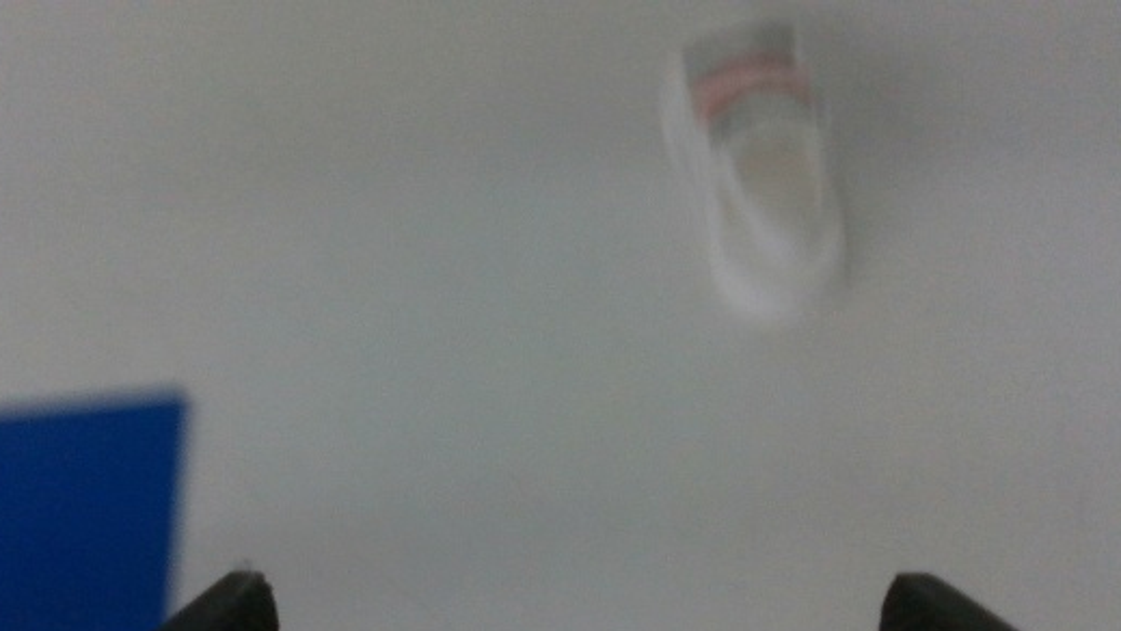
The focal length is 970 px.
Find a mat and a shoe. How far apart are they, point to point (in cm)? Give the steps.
Mat: pixel (3, 530), depth ≈ 37.2 cm
Shoe: pixel (759, 184), depth ≈ 33.8 cm
Offset in the image plane ≈ 30.5 cm
Depth offset = 37.2 - 33.8 = 3.4 cm
Straight-line distance = sqrt(offset in the image plane^2 + depth offset^2) = sqrt(30.5^2 + 3.4^2) = 30.7 cm
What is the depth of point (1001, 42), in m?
0.390
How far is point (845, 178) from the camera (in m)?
0.377
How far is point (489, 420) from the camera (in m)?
0.362
